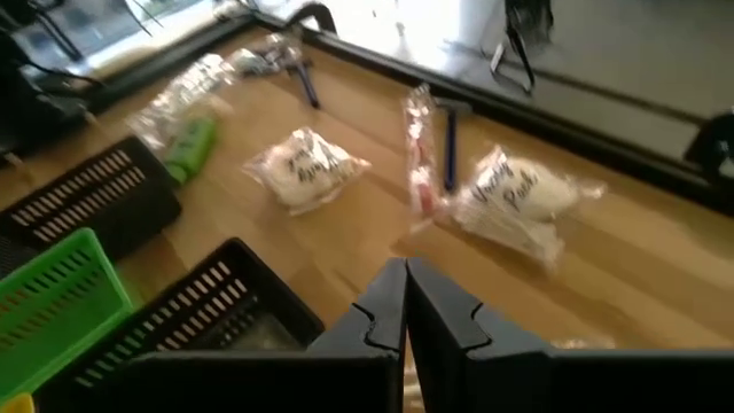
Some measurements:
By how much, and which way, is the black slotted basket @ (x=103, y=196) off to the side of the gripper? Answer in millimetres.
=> 307 millimetres to the left
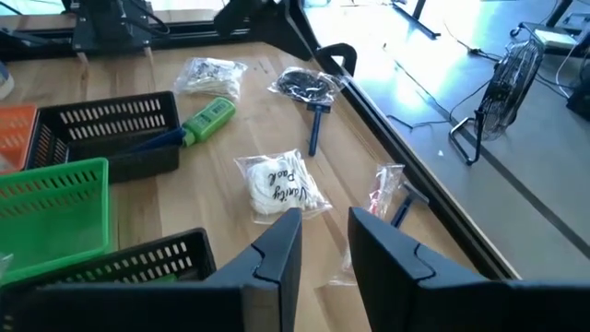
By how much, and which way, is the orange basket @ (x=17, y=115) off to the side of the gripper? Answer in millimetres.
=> 349 millimetres to the left
